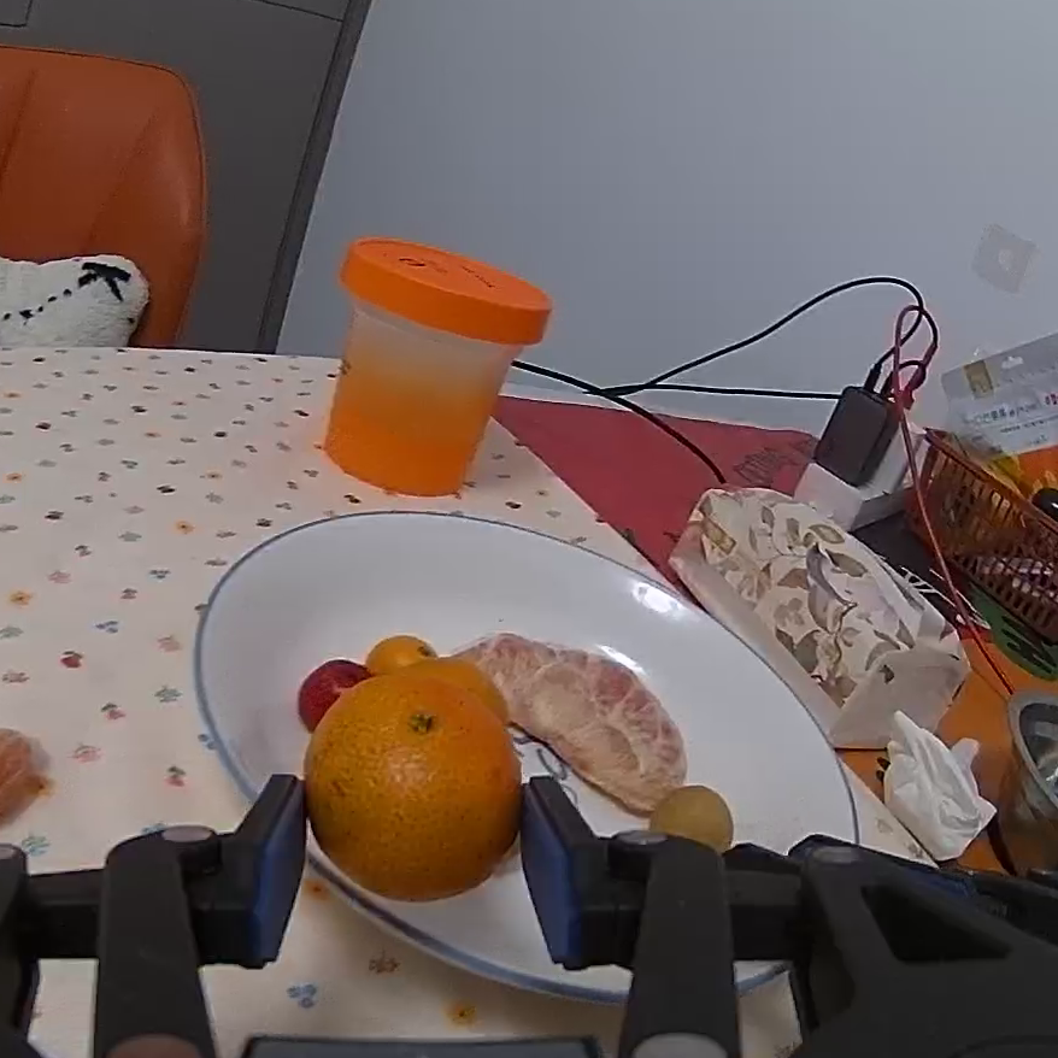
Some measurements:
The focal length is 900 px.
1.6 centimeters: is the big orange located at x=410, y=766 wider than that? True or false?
true
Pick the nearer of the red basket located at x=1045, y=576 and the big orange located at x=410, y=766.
the big orange
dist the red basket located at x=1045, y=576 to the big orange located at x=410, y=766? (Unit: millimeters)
approximately 643 millimeters
